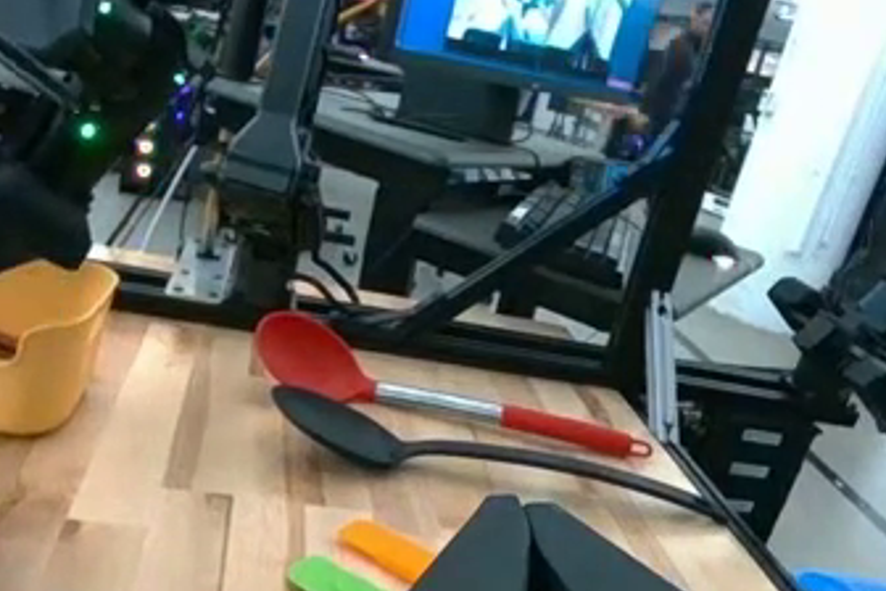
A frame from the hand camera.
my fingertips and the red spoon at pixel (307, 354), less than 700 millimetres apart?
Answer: Yes.
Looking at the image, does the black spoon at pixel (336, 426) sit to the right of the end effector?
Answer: No.
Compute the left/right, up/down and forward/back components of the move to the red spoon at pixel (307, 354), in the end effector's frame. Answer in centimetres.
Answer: 9.9 left, then 11.0 down, then 41.6 forward
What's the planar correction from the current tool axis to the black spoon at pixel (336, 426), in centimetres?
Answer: 7.4 left, then 13.4 down
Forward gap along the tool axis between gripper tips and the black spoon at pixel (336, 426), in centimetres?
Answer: 35.6
